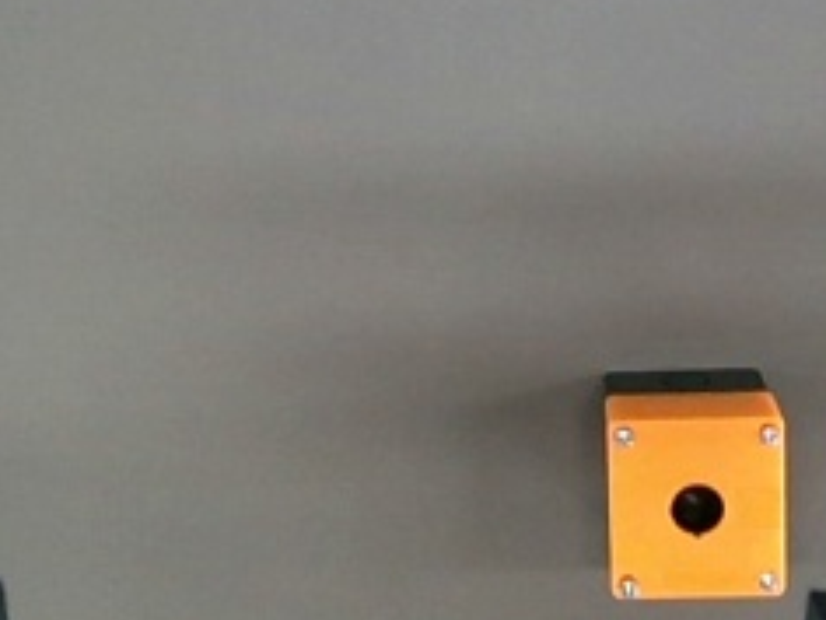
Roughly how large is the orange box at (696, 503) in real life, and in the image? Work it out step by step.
True size ~ 9.3 cm
Edge pixels: (696, 373), (696, 597)
Apparent size = 597 - 373 = 224 px
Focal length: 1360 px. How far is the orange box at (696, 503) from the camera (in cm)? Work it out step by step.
Depth = focal length * true size / apparent size = 1360 * 9.3 / 224 = 56.5 cm
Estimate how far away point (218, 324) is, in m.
0.616
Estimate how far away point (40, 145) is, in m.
0.606
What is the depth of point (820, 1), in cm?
58.4
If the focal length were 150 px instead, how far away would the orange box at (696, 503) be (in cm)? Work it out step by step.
Depth = focal length * true size / apparent size = 150 * 9.3 / 224 = 6.2 cm
